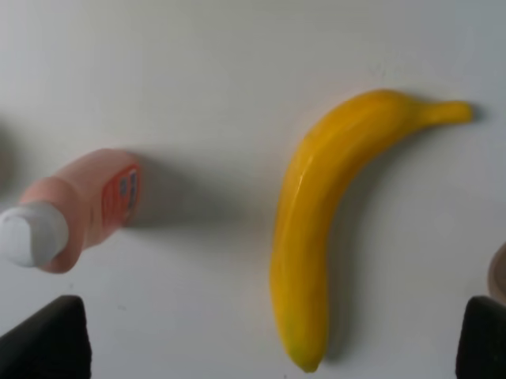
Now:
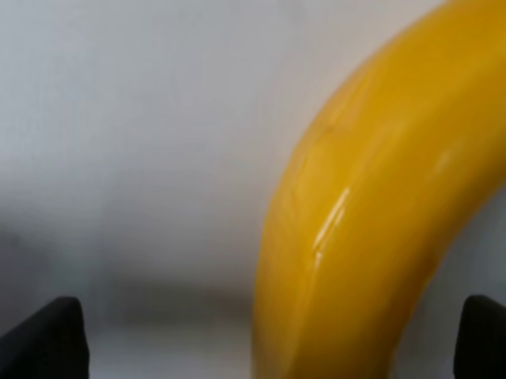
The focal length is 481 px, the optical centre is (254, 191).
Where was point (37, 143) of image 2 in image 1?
[179, 133]
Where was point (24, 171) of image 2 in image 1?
[172, 145]
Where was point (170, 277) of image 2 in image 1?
[226, 199]
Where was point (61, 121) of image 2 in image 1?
[190, 124]
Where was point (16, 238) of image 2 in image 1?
[162, 175]
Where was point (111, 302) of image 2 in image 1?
[198, 209]
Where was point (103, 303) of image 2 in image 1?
[194, 209]
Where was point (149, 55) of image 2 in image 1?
[229, 101]
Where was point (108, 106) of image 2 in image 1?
[210, 120]
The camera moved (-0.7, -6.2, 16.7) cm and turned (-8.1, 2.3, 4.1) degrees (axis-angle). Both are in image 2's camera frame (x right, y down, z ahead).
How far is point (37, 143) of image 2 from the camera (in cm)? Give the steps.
In image 1: (179, 133)
Lens distortion: small
Corrected for the turn = (179, 133) rotated by (8.1, -2.3, -4.1) degrees = (150, 68)
Disparity in x = 150 − 37 = 113 px
Pixels from centre = 150 − 254 = -104 px
Depth = (focal length × move right − pixels from centre × move ahead) / disparity = (481 × (-0.7) − (-104) × 16.7) / 113 = (-336.7 − (-1736.8)) / 113 = 1400.1 / 113 = 12.4 cm
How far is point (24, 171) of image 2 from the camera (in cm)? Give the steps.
In image 1: (172, 145)
Lens distortion: small
Corrected for the turn = (172, 145) rotated by (8.1, -2.3, -4.1) degrees = (144, 81)
Disparity in x = 144 − 24 = 120 px
Pixels from centre = 144 − 254 = -110 px
Depth = (focal length × move right − pixels from centre × move ahead) / disparity = (481 × (-0.7) − (-110) × 16.7) / 120 = (-336.7 − (-1837)) / 120 = 1500.3 / 120 = 12.5 cm
